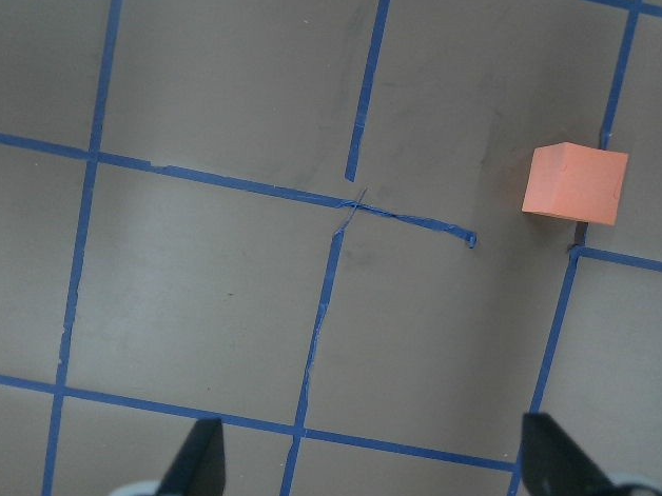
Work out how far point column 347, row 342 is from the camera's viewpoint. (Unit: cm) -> Approximately 49.3 centimeters.
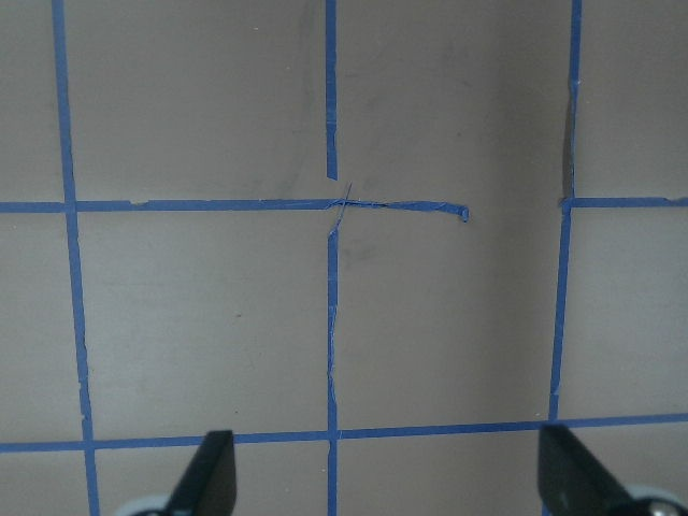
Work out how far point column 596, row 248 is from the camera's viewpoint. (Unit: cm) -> Approximately 51.4 centimeters.
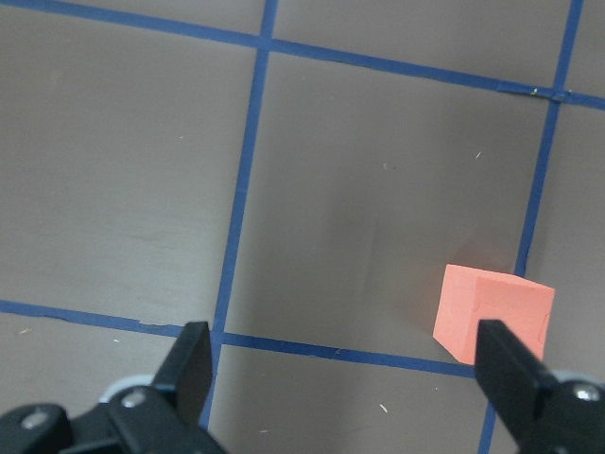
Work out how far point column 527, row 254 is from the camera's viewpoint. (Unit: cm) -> Approximately 37.1 centimeters.
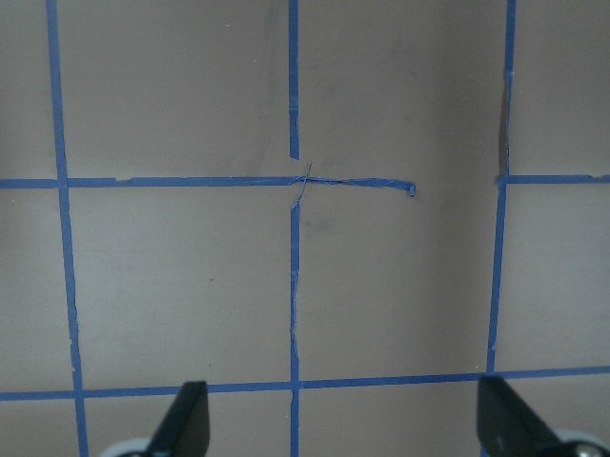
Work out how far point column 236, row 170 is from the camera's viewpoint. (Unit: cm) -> Approximately 47.8 centimeters.
